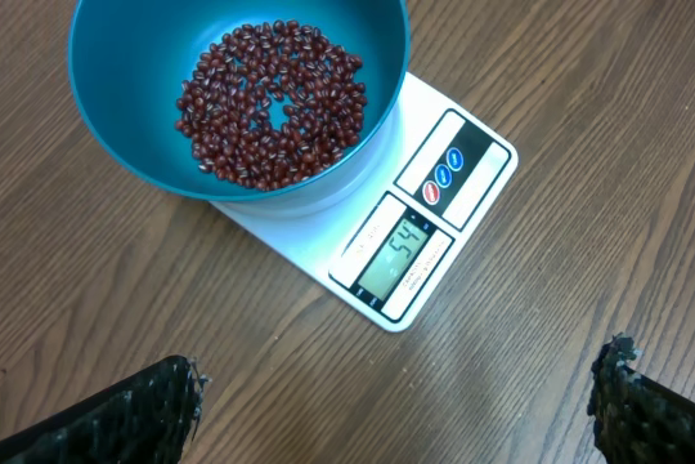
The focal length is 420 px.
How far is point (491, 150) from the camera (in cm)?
28.6
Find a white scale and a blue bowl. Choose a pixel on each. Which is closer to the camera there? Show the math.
White scale: at (373, 227), depth: about 27.0 cm
Blue bowl: at (138, 39), depth: about 23.6 cm
Depths: 23.6 < 27.0
Closer: blue bowl
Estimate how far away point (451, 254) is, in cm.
27.4
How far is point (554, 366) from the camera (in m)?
0.277
